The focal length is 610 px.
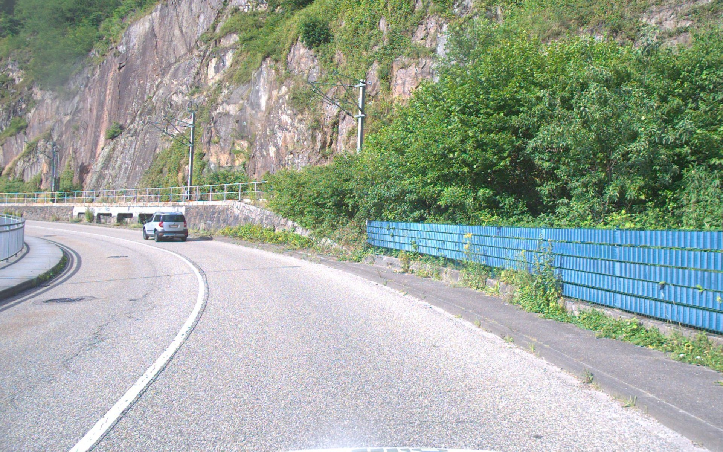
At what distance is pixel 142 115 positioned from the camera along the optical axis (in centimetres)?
7144

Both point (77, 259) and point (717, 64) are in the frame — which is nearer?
point (717, 64)

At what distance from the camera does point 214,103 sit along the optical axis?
64.5 metres

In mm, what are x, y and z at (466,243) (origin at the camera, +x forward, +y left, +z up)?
(14326, -2342, -475)

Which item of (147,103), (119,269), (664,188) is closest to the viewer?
(664,188)

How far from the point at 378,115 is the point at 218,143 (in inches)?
809

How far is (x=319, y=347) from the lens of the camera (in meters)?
7.54

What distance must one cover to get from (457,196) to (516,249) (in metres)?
4.55

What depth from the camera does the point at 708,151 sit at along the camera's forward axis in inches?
455

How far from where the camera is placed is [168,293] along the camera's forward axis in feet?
45.4

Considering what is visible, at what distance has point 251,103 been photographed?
53142 mm

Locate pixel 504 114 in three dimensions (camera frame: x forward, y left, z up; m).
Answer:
(16.29, -3.68, 2.76)

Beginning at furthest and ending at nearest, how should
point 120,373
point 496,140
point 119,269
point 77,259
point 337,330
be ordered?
point 77,259, point 119,269, point 496,140, point 337,330, point 120,373

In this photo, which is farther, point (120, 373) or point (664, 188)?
point (664, 188)

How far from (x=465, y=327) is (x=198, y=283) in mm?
8693

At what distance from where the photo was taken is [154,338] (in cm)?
840

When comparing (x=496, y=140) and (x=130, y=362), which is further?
(x=496, y=140)

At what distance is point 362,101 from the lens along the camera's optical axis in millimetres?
38803

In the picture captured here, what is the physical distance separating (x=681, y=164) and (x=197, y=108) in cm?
5816

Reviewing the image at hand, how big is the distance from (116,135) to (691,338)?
7676cm

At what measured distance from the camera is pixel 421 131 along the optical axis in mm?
17631

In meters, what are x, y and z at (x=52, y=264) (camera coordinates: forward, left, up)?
(20.63, 10.70, -1.35)

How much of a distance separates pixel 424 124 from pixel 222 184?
123 feet
